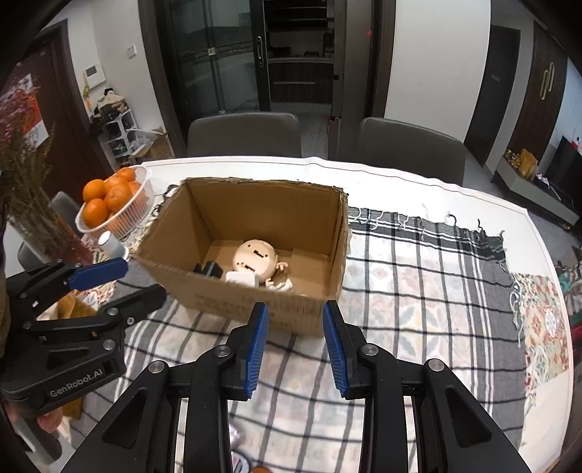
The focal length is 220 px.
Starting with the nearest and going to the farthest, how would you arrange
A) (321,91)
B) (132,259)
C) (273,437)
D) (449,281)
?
(273,437) < (449,281) < (132,259) < (321,91)

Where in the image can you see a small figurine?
[280,282]

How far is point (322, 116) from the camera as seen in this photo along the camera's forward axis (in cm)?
250.5

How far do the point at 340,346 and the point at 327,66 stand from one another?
328.2 cm

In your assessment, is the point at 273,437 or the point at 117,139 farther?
the point at 117,139

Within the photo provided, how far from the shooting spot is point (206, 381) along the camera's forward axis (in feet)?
0.199

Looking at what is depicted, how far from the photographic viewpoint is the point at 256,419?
23.4cm

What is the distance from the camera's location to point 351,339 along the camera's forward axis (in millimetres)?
85

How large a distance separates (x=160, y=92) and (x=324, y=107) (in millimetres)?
2282

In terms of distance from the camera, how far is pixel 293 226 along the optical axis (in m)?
0.335

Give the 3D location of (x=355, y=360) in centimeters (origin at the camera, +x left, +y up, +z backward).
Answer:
(-2.2, -4.0, -7.2)

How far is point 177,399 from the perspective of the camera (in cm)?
6.1

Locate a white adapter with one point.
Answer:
(240, 279)

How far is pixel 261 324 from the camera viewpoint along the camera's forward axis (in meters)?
0.101

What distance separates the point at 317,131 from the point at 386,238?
87.41 inches

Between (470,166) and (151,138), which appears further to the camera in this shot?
(470,166)

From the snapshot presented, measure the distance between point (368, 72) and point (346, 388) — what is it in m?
1.594

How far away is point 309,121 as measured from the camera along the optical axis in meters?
2.410

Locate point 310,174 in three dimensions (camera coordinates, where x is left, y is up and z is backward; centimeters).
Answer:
(-4.0, 18.9, -53.2)
